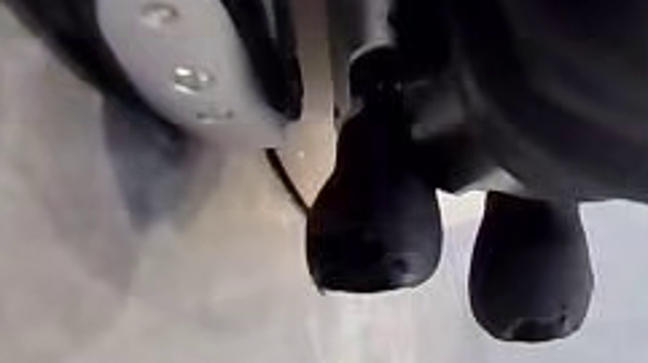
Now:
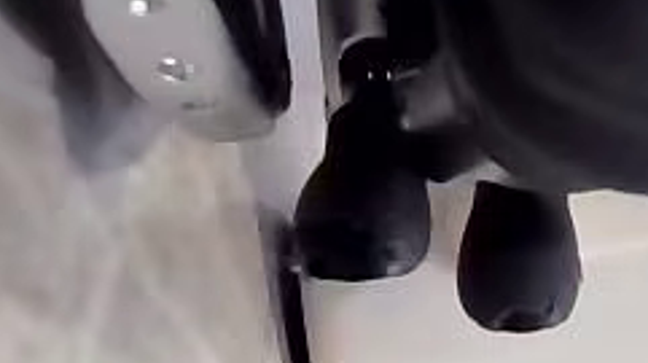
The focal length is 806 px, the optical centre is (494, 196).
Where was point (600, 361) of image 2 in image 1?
hidden
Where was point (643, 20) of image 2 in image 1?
on the gripper
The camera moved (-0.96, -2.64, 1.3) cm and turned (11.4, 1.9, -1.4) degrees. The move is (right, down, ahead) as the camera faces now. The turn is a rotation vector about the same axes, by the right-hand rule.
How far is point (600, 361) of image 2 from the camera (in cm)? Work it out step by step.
In image 1: hidden, so can't triangulate
Depth ≈ 15.2 cm
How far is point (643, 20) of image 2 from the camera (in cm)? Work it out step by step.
In image 1: it moves with the camera, so can't triangulate
Depth ≈ 5.8 cm
